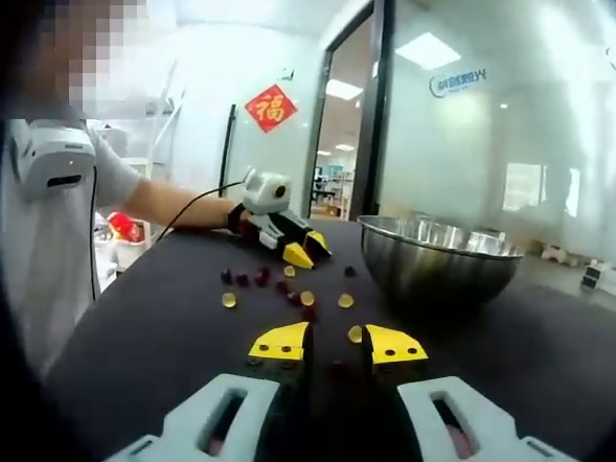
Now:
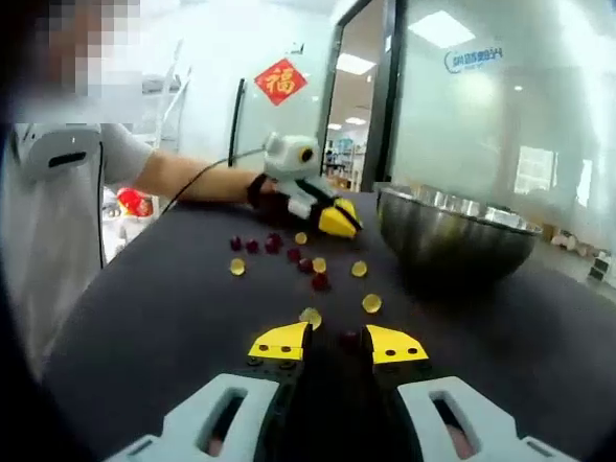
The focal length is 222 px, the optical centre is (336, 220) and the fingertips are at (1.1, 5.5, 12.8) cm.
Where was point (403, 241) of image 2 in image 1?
[386, 275]
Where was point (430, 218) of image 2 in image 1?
[411, 254]
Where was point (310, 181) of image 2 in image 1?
[284, 214]
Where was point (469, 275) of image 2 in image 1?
[452, 303]
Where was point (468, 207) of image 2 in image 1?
[451, 235]
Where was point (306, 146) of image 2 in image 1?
[280, 183]
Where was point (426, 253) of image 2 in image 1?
[408, 287]
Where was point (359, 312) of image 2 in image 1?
[345, 342]
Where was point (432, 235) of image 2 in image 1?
[413, 270]
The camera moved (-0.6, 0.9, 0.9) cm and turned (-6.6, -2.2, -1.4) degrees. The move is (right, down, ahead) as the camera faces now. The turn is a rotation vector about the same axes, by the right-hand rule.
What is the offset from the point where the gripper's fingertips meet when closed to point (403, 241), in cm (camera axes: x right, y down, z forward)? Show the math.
In image 1: (386, 275)
Lens distortion: small
With the camera's turn undone = (386, 275) rotated by (6.6, 2.2, 1.4) degrees = (393, 250)
Parallax in x = 393 − 403 = -10 px
Pixels from centre = 393 − 336 = 57 px
Depth = (focal length × move right − pixels from centre × move ahead) ÷ parallax = (222 × (-0.6) − 57 × 0.9) ÷ (-10) = (-133.2 − 51.3) ÷ (-10) = -184.5 ÷ (-10) = 18.4 cm
Right of the camera ≈ 5.7 cm
Down from the camera ≈ 1.8 cm
Offset = (right, down, depth) − fingertips = (5.7, 1.8, 18.4) − (1.1, 5.5, 12.8) = (4.6, -3.7, 5.6) cm
Between the fingers? no
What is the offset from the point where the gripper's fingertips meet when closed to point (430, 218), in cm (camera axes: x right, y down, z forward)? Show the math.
In image 1: (411, 254)
Lens distortion: too large to triangulate
Depth by eye ≈ 15.8 cm
Right of the camera ≈ 7.1 cm
Down from the camera ≈ -0.1 cm
Offset = (right, down, depth) − fingertips = (7.1, -0.1, 15.8) − (1.1, 5.5, 12.8) = (6.0, -5.6, 3.0) cm
Between the fingers? no
